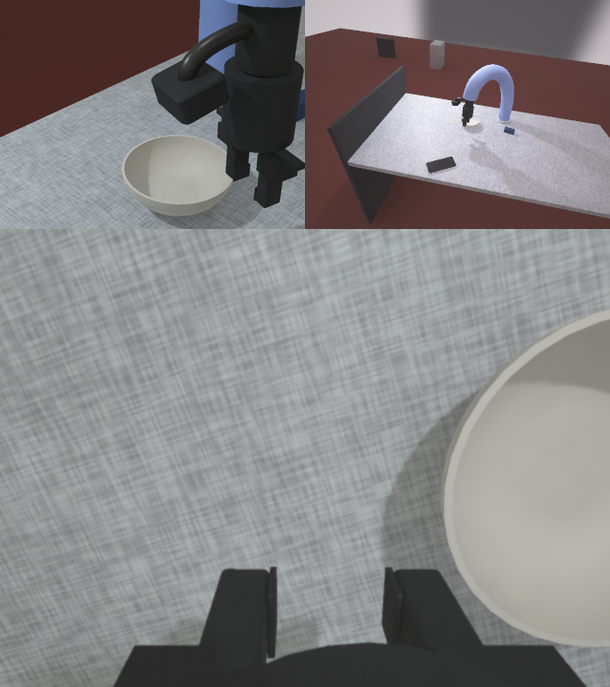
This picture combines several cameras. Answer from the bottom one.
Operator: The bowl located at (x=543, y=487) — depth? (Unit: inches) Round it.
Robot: 8
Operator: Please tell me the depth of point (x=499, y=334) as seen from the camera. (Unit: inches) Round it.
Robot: 7
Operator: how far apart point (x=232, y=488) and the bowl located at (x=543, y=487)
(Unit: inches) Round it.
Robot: 5
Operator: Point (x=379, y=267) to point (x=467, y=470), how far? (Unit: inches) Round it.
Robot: 4
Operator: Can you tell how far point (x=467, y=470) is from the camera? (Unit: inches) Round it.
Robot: 8
